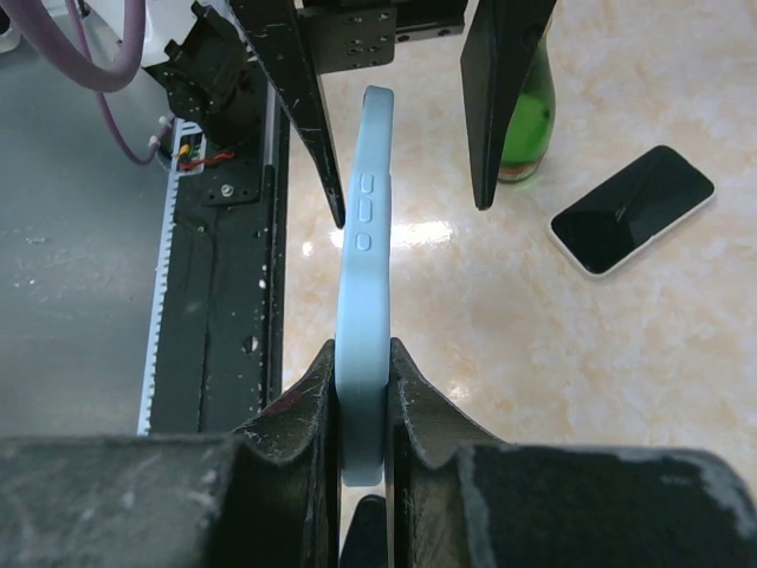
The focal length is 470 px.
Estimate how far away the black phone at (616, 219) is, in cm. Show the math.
Physical size: about 14.9 cm
Edges: (568, 254), (692, 165)
Size in pixels = sqrt((692 - 568)^2 + (254 - 165)^2) = 153 px
Depth = focal length * physical size / size in pixels = 470 * 14.9 / 153 = 45.8 cm
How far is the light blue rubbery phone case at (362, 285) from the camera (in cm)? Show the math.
Physical size: about 1.2 cm
Edges: (340, 285), (389, 287)
Size in pixels = sqrt((389 - 340)^2 + (287 - 285)^2) = 49 px
Depth = focal length * physical size / size in pixels = 470 * 1.2 / 49 = 11.5 cm
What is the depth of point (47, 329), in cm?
51.2
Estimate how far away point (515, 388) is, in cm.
41.5
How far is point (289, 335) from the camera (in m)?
0.468
